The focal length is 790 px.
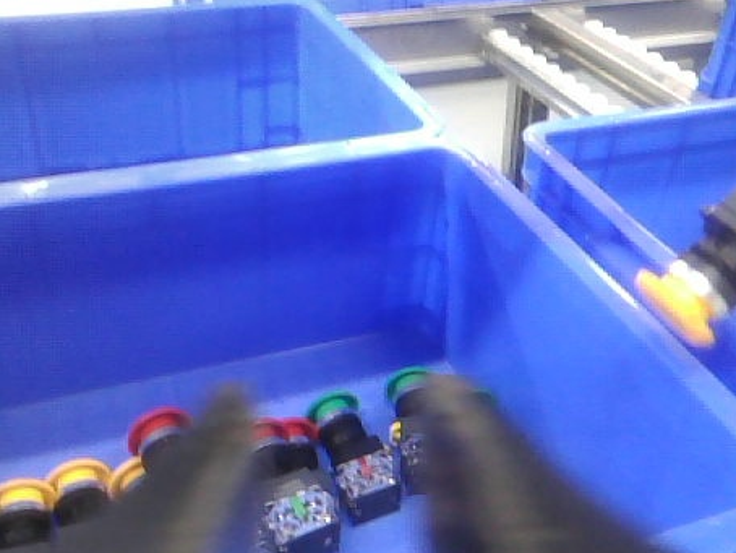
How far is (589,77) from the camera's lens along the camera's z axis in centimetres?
117.1

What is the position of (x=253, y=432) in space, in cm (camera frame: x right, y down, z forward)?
(-1.6, 2.1, 10.9)

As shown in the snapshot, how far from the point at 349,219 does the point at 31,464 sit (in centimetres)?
25.6

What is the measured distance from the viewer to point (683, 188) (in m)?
0.645

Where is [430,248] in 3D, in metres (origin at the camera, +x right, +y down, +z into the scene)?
(0.045, -0.020, 0.576)

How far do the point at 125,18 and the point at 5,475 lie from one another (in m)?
0.429

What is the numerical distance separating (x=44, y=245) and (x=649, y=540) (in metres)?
0.448

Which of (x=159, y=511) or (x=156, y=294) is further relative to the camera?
(x=156, y=294)

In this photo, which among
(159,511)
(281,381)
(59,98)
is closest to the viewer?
(159,511)

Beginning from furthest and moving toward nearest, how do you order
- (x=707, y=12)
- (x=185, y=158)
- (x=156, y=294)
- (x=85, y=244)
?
(x=707, y=12) > (x=185, y=158) > (x=156, y=294) > (x=85, y=244)

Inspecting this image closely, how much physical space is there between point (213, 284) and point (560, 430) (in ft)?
0.784

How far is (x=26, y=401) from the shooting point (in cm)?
53.1

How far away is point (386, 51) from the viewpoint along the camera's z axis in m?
1.216

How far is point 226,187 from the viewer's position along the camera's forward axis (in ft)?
1.613

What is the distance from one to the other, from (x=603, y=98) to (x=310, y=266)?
0.662 metres

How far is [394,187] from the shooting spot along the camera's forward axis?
0.541 metres

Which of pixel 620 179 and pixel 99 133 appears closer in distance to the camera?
pixel 620 179

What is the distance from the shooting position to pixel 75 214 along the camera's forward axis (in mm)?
465

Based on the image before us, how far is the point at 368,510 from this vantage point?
477 millimetres

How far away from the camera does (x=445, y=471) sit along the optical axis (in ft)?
0.340

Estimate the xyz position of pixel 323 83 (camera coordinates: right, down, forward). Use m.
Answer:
(-0.042, -0.182, 0.743)

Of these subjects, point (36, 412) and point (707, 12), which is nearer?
point (36, 412)

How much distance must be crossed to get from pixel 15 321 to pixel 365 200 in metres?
0.237
